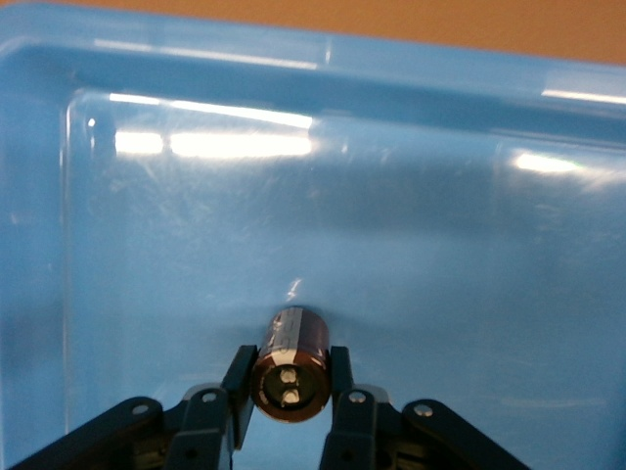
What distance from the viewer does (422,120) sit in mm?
160

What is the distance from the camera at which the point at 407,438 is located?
0.11 meters

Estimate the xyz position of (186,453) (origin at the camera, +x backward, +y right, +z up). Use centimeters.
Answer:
(-8.5, -2.9, -4.9)

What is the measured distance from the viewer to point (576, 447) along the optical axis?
0.622ft

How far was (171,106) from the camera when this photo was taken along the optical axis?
0.17 m

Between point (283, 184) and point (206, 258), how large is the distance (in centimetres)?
5.1

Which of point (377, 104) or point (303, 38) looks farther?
point (377, 104)

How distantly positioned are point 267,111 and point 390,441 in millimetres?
134

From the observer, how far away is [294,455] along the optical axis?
0.20 m

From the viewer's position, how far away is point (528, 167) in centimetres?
16.5

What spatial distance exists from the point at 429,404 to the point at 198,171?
5.22 inches

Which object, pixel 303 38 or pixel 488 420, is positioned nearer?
pixel 303 38

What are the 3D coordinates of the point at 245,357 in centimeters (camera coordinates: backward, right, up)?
(-14.9, -2.8, -4.7)

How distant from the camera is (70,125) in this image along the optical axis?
0.17m

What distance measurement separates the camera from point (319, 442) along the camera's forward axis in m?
0.20

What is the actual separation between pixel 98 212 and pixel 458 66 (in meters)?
0.17

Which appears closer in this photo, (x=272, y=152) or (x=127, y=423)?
(x=127, y=423)

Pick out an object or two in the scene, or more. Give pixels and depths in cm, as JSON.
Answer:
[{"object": "capacitor", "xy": [290, 365], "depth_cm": 14.0}]
